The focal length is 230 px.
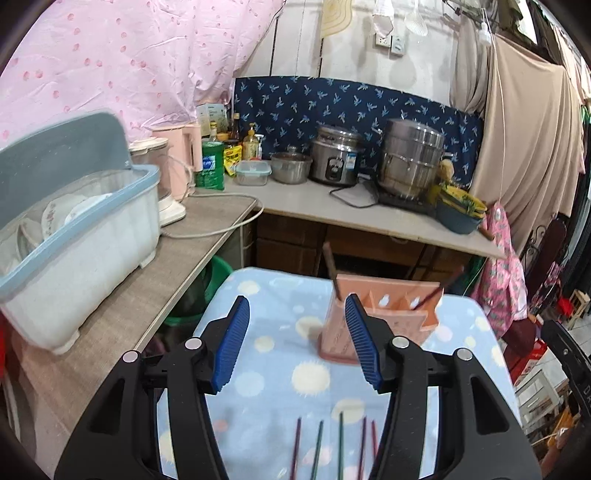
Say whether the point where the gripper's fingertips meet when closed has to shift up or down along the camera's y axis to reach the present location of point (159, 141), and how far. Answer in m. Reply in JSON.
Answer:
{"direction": "up", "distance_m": 0.282}

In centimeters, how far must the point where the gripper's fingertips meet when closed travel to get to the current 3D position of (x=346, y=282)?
21.0

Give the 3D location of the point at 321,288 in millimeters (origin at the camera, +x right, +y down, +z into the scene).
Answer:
(57, 110, 504)

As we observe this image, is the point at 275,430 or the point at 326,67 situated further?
the point at 326,67

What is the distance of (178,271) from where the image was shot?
405 millimetres

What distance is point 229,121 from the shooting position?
1147 mm

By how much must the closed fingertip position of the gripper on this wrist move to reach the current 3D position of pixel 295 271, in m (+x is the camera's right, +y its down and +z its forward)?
(-0.002, 0.109, 0.873)

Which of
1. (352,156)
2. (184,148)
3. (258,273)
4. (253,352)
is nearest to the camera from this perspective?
(253,352)

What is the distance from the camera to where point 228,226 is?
0.57 metres

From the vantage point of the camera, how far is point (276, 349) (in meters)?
0.36

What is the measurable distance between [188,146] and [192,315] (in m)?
0.53

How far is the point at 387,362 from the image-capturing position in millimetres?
68

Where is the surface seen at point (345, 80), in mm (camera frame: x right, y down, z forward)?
(255, -818, 944)

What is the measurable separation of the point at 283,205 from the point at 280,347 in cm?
50.8

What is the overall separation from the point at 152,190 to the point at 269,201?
18.84 inches

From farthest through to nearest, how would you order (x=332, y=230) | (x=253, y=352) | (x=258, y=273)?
(x=332, y=230) → (x=258, y=273) → (x=253, y=352)

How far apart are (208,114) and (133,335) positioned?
1.04 m

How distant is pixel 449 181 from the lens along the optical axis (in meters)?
0.88

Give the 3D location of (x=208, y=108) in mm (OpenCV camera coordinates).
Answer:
(-437, -648, 932)

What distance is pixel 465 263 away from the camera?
0.83m

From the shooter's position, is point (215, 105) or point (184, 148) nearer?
point (184, 148)

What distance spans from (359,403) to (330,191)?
827mm

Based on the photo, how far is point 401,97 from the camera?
3.040ft

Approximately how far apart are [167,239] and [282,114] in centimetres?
96.5

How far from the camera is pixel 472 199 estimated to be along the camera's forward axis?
784 millimetres

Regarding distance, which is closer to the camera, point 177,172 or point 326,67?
point 177,172

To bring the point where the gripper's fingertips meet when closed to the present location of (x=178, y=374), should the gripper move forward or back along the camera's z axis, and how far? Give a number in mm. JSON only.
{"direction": "back", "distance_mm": 74}
